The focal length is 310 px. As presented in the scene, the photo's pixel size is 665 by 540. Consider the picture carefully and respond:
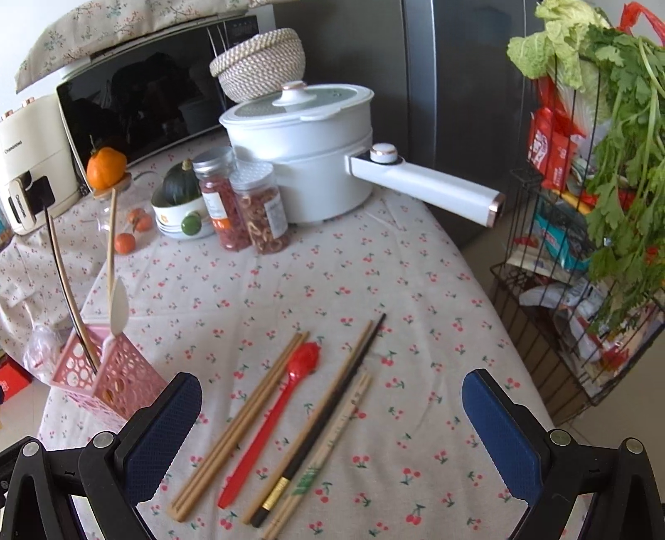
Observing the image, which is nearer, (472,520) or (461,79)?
(472,520)

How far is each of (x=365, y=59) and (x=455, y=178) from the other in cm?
42.8

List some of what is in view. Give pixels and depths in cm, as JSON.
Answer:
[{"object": "black chopstick", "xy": [328, 411], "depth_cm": 26.2}, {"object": "long handle", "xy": [436, 185], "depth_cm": 33.4}, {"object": "red spoon", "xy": [279, 411], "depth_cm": 26.9}, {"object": "pink perforated basket", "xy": [108, 374], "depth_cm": 20.4}]

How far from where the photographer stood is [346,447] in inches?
9.34

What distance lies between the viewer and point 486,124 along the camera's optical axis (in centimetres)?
60.8

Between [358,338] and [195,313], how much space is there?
21.1 cm

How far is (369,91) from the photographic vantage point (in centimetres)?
40.8

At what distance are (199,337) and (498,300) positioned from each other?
49.4cm

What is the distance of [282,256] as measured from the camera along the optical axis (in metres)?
0.432

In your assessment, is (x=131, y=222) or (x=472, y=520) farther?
(x=131, y=222)

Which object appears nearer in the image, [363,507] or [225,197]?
[363,507]

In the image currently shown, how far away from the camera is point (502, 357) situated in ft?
0.898

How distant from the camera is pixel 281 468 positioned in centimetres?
22.4

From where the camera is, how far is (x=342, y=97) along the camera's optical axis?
0.400m

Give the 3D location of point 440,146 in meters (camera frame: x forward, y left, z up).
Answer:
(0.557, -0.211, 0.269)

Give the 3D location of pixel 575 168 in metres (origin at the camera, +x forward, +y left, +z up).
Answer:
(0.266, -0.283, 0.132)

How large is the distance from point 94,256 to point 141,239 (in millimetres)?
215

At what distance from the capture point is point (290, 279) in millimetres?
398
